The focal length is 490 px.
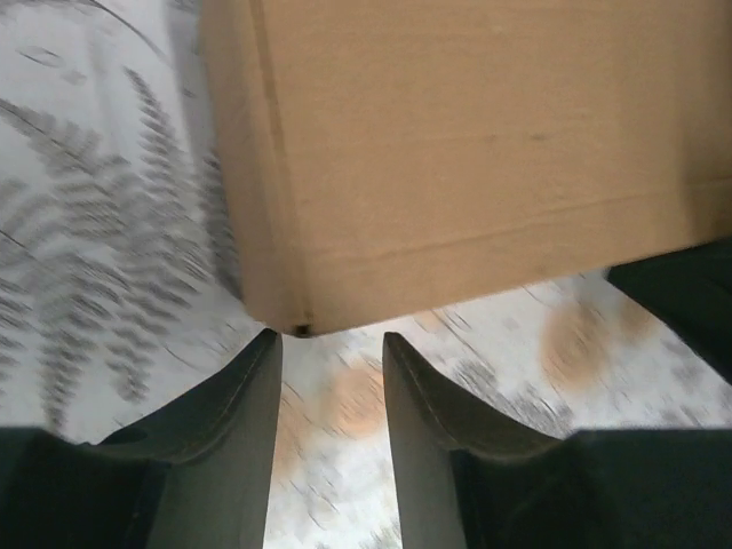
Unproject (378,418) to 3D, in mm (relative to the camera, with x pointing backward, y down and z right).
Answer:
(-181, 53, 4)

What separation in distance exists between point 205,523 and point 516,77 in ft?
0.446

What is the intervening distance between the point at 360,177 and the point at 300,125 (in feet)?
0.064

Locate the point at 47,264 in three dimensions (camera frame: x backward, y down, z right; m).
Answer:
(-0.135, -0.003, -0.091)

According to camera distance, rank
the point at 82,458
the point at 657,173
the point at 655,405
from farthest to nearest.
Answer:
1. the point at 655,405
2. the point at 657,173
3. the point at 82,458

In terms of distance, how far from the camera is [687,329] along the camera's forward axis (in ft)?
0.637

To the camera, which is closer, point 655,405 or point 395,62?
point 395,62

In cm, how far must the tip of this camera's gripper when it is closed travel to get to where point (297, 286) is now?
3.5

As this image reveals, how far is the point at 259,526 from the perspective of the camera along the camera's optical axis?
10.2cm

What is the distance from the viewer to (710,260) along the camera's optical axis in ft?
0.591

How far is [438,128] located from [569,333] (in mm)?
128

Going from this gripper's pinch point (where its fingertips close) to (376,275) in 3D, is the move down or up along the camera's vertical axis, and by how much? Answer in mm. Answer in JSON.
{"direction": "up", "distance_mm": 20}

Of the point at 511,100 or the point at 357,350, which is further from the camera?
the point at 357,350

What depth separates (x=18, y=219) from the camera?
132 mm

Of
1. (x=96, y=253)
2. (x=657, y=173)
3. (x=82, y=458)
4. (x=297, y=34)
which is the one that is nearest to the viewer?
(x=82, y=458)

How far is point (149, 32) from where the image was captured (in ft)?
0.474

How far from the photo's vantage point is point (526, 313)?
8.23 inches

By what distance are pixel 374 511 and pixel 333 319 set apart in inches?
3.86

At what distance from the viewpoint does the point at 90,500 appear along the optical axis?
39 mm

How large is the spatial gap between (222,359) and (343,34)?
102mm

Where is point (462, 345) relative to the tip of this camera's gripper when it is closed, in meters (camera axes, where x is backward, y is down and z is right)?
(-0.047, 0.008, 0.047)

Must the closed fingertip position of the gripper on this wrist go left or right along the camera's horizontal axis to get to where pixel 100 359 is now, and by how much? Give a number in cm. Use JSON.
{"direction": "left", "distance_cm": 6.9}

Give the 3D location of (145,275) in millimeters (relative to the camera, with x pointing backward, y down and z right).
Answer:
(-146, 0, -67)

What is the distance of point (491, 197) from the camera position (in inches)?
5.53

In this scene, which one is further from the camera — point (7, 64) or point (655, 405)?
point (655, 405)

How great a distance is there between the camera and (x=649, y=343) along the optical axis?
24.2cm

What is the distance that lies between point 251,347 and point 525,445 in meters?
0.077
